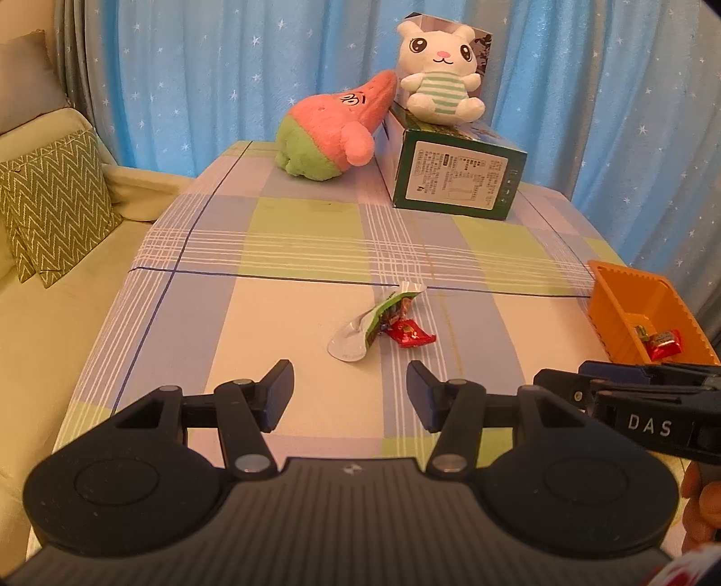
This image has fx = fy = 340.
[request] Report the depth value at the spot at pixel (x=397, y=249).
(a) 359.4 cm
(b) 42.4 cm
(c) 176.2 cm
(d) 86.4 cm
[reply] b
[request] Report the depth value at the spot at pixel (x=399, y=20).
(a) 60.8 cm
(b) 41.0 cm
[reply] a
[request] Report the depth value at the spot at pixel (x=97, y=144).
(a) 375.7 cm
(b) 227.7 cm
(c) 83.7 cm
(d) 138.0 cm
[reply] c
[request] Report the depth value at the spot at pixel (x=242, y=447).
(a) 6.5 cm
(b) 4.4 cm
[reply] a
